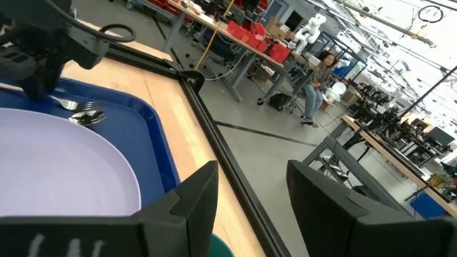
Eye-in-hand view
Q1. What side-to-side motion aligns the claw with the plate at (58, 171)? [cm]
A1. Left 22 cm

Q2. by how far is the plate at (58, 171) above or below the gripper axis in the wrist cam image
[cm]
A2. Down 9 cm

